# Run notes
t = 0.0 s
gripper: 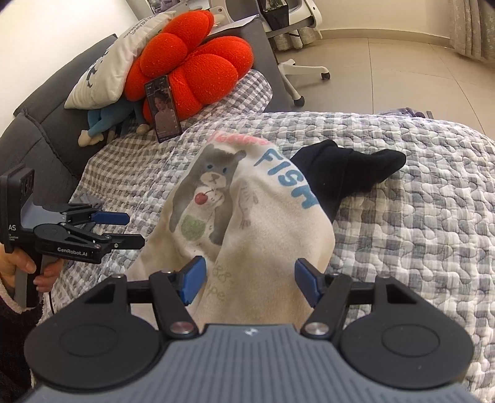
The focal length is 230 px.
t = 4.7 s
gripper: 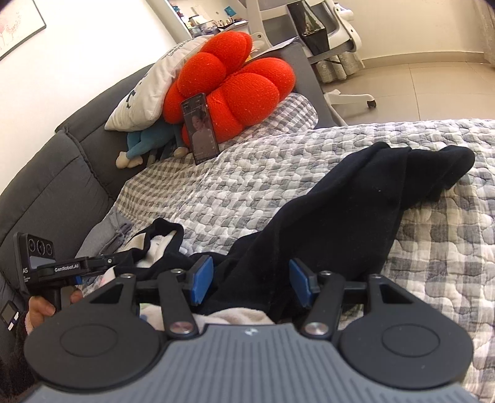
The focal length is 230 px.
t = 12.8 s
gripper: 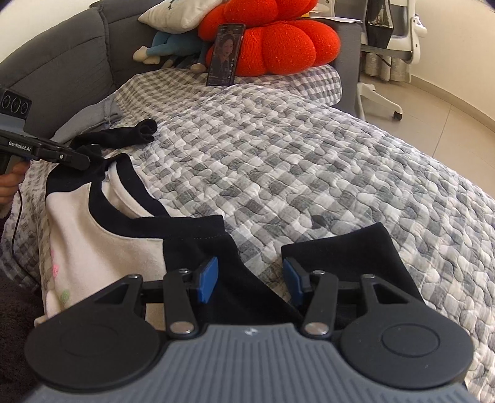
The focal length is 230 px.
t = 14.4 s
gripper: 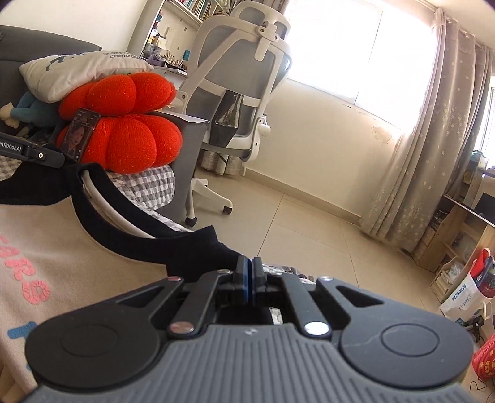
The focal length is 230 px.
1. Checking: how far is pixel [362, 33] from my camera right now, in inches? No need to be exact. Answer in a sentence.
From the look of it, pixel [362, 33] is 62 inches from the camera.
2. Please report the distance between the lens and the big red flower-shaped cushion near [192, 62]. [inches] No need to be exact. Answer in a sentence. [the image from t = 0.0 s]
The image puts the big red flower-shaped cushion near [192, 62] at a depth of 19 inches.
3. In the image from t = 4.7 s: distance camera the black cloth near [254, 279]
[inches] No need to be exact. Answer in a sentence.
The black cloth near [254, 279] sits 6 inches from the camera.
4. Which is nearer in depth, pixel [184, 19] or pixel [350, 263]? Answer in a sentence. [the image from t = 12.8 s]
Out of pixel [184, 19] and pixel [350, 263], closest to the camera is pixel [350, 263].
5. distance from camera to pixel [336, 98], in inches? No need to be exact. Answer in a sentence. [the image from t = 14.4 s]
Pixel [336, 98] sits 75 inches from the camera.
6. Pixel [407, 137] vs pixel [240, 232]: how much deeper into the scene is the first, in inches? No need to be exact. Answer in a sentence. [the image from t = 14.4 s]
The additional distance from the camera to pixel [407, 137], beyond pixel [240, 232], is 12 inches.
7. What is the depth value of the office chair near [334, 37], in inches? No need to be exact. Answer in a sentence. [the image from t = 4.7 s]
The office chair near [334, 37] lies at roughly 30 inches from the camera.
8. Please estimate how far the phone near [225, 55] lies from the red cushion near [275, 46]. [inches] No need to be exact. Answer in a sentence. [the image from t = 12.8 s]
The red cushion near [275, 46] lies at a distance from the phone near [225, 55] of about 5 inches.
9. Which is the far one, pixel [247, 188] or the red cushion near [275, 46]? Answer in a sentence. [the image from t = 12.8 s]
When pixel [247, 188] and the red cushion near [275, 46] are compared by camera distance, the farther is the red cushion near [275, 46].
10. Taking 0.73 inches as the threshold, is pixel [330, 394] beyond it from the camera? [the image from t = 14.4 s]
yes
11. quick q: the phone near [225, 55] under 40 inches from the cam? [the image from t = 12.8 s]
yes
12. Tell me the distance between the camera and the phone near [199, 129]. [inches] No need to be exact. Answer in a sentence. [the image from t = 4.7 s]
Looking through the camera, the phone near [199, 129] is about 20 inches away.
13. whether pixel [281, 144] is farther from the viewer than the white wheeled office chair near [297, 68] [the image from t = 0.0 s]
no
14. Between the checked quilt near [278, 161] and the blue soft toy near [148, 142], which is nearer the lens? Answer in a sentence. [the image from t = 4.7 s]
Between the blue soft toy near [148, 142] and the checked quilt near [278, 161], the one that comes first in depth is the checked quilt.
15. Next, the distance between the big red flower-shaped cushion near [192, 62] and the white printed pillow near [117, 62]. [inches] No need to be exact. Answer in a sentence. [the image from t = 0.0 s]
The segment joining the big red flower-shaped cushion near [192, 62] and the white printed pillow near [117, 62] has a length of 9 inches.
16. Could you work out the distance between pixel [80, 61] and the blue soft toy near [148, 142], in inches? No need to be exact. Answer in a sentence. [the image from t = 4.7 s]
A string stretched from pixel [80, 61] to the blue soft toy near [148, 142] would measure 30 inches.
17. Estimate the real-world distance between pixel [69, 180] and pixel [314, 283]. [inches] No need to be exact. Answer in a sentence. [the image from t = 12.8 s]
A straight line from pixel [69, 180] to pixel [314, 283] would be 10 inches long.
